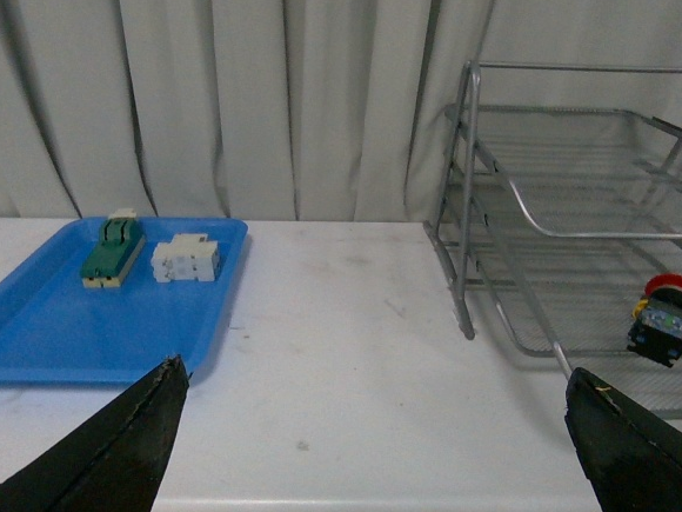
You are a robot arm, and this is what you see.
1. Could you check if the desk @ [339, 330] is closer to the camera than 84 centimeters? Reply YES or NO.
YES
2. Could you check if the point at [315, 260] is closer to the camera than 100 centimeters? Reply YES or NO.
YES
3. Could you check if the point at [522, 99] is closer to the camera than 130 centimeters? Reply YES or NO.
YES
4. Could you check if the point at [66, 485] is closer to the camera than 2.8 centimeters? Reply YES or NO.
NO
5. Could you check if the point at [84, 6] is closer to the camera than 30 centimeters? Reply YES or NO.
NO
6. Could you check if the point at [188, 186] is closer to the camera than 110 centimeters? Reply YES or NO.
YES
